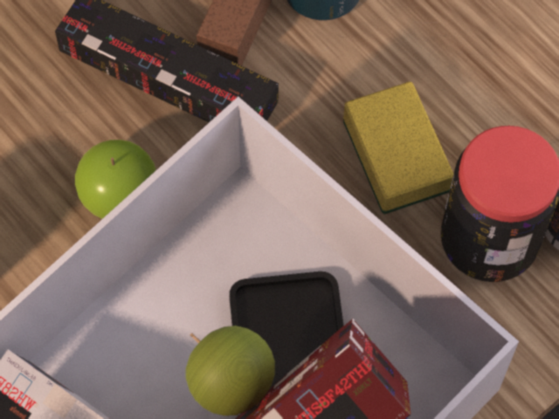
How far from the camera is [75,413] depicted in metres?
1.29

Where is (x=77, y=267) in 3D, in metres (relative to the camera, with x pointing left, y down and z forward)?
(0.160, 0.046, 1.345)

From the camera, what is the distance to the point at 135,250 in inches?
55.93

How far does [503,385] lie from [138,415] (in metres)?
0.30

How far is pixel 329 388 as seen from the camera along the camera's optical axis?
3.856ft

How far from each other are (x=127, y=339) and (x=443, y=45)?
0.39 metres

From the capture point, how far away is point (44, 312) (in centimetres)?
135.6

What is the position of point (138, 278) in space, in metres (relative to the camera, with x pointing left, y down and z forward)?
(0.119, 0.059, 1.437)

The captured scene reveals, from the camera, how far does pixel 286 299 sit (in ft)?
4.68

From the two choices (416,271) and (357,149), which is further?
(357,149)

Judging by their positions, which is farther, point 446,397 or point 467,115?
point 467,115

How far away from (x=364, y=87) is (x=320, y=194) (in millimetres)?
174

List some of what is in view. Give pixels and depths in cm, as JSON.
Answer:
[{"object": "sponge", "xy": [397, 147], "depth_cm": 145.2}, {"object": "box", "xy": [161, 61], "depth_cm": 148.2}]

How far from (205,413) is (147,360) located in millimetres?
67

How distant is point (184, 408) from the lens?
4.564ft

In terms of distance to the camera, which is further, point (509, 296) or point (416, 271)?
point (509, 296)

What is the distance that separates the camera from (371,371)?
117.3 cm

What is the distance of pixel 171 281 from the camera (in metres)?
1.44
